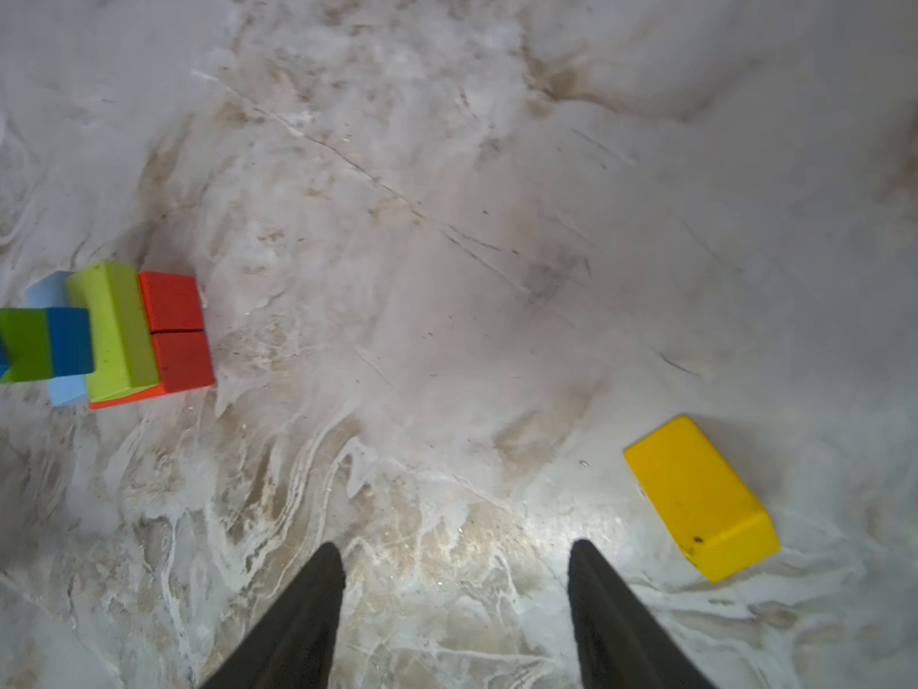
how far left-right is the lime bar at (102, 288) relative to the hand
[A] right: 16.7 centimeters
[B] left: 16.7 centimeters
[B] left: 16.7 centimeters

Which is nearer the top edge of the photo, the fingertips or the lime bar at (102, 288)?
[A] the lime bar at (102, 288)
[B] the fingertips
[A] the lime bar at (102, 288)

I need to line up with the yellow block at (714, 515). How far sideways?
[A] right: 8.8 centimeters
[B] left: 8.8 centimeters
[A] right: 8.8 centimeters

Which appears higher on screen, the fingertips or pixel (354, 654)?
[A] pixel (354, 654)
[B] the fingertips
[B] the fingertips

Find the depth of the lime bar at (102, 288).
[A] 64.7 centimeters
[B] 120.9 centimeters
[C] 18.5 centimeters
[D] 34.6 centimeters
[C] 18.5 centimeters

